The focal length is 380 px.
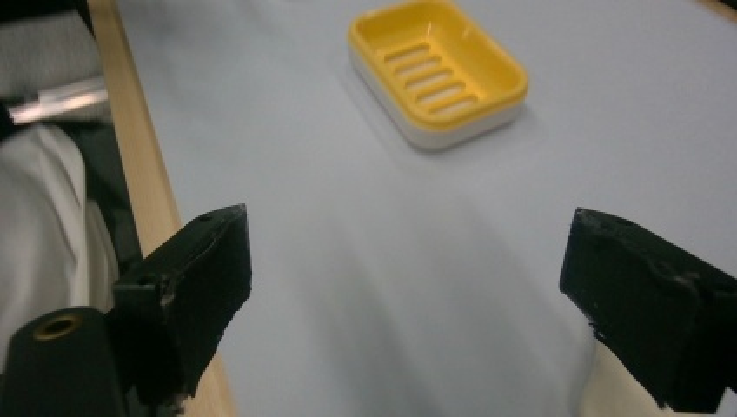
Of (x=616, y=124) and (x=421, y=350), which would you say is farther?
(x=616, y=124)

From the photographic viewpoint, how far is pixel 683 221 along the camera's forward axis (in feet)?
0.80

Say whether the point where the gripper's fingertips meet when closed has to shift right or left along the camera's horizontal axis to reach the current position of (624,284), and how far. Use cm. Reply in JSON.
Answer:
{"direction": "right", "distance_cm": 4.0}

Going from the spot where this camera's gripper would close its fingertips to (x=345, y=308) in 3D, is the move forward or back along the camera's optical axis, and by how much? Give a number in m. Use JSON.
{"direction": "forward", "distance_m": 0.102}

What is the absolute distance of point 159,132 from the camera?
0.920ft

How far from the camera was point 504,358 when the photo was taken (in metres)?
0.20

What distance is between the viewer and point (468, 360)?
0.20 meters

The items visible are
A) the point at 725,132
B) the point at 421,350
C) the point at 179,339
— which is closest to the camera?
the point at 179,339

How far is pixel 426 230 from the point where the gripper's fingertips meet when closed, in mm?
131

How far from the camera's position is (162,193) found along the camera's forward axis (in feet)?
0.88

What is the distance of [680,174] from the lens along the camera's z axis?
26.4 cm

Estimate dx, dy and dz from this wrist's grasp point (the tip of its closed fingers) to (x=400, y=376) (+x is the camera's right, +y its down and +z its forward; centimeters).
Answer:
(0.8, 8.1, 8.4)

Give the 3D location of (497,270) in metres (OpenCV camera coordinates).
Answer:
(0.078, 0.037, 0.226)

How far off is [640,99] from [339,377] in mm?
311

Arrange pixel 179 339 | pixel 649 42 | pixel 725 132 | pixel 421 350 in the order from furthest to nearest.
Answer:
pixel 649 42 → pixel 725 132 → pixel 421 350 → pixel 179 339

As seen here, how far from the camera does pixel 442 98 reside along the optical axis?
0.29 metres

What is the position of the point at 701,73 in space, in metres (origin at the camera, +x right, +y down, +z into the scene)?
(0.283, -0.114, 0.318)

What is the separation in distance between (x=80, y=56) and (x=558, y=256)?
0.43 meters

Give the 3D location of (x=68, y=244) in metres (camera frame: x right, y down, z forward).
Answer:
(-0.204, 0.025, 0.256)

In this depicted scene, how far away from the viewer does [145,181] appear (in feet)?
0.91

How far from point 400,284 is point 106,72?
30.2 cm

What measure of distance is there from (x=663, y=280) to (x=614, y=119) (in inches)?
11.02

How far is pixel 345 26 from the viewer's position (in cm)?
34.7

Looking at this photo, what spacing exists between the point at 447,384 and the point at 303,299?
0.295 feet

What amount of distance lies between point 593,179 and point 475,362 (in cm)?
15.5

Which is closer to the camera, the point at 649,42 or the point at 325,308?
the point at 325,308
